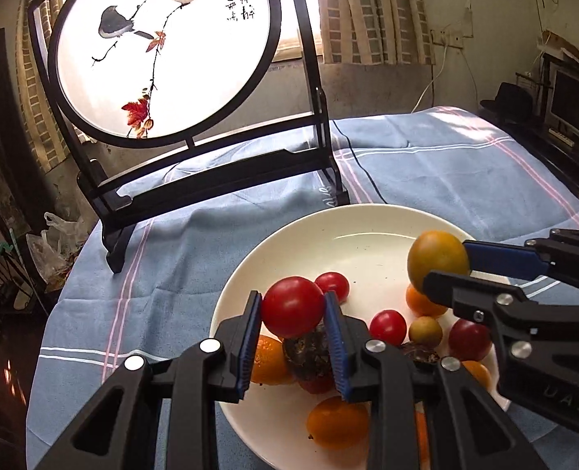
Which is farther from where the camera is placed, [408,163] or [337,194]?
[408,163]

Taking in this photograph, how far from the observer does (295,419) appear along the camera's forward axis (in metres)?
0.146

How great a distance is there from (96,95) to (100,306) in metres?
0.273

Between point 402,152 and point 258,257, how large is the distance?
32.3 centimetres

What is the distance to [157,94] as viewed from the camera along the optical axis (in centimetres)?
23.9

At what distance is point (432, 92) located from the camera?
33.14 inches

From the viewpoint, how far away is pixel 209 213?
1.152 ft

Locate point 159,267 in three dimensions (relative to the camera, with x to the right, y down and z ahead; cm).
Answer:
(-16.6, 4.1, 29.1)

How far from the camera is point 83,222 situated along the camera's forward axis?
2.787ft

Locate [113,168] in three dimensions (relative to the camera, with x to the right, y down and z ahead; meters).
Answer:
(-0.824, -0.312, 0.947)

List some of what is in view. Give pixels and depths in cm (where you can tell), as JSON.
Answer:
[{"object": "blue striped cloth", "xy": [439, 160], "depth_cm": 36.2}, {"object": "red tomato", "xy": [292, 306], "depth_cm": 10.9}, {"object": "black-framed round bird screen", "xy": [164, 49], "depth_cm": 20.6}, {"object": "thin cable", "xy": [361, 167]}, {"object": "white plate", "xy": [361, 229], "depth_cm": 25.5}]

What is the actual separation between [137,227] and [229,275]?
9.12 inches

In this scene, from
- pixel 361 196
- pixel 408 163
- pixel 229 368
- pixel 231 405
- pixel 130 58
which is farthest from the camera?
pixel 408 163

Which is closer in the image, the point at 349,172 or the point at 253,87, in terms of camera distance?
the point at 253,87

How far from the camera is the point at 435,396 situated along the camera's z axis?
0.189 feet

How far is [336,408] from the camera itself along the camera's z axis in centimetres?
12.3

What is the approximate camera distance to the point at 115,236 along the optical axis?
0.327 metres

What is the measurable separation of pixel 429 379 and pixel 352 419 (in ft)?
0.276
